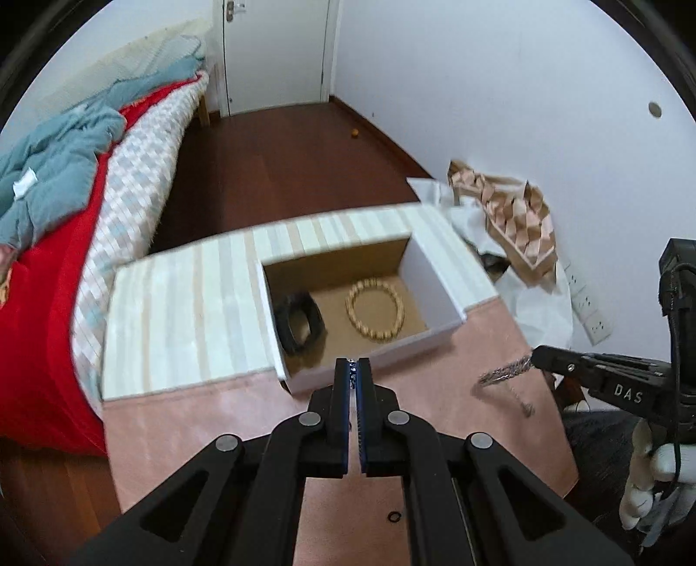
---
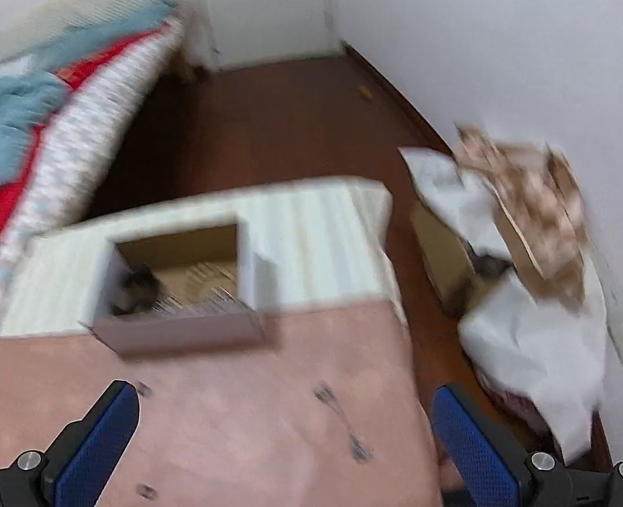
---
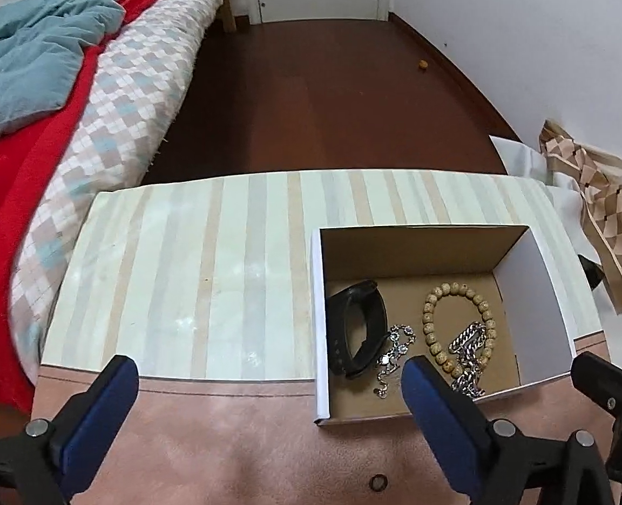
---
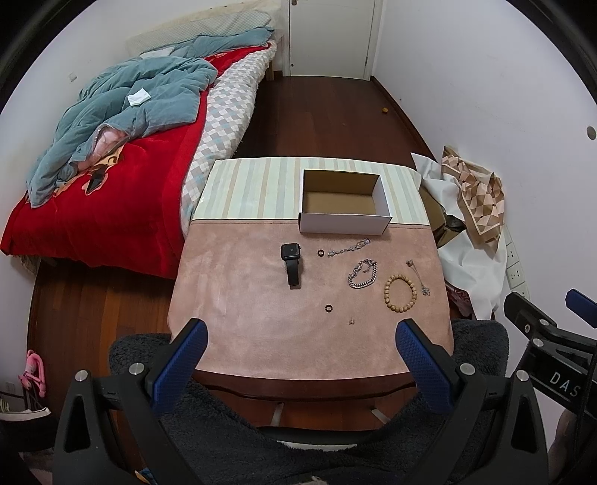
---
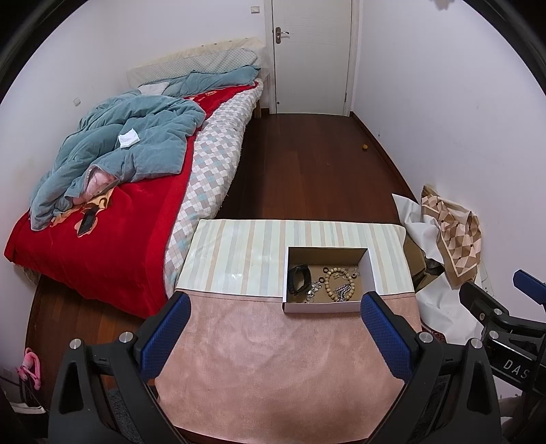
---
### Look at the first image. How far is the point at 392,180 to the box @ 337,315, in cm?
116.3

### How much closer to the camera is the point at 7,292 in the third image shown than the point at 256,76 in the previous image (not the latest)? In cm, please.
75.2

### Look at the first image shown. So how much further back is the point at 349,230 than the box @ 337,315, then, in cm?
8.0

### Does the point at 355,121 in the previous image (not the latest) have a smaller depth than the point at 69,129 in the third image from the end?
No.

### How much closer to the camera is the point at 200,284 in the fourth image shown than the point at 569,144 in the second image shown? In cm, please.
19.1

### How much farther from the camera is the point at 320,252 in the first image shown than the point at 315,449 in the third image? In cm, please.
7.0

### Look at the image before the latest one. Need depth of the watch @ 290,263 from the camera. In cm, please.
40.3

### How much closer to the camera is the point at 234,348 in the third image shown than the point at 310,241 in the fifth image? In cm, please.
27.4

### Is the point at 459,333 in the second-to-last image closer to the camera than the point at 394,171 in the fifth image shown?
Yes.

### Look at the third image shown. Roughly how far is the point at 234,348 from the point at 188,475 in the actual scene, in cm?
10.6

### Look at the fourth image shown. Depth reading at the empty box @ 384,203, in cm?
45.2

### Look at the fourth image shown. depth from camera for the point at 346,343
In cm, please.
38.0

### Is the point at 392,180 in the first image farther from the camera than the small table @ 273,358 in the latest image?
Yes.

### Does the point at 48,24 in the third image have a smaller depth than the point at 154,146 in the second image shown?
Yes.

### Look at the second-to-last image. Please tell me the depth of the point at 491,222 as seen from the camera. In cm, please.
65.9

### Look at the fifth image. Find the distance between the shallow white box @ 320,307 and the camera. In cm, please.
36.8

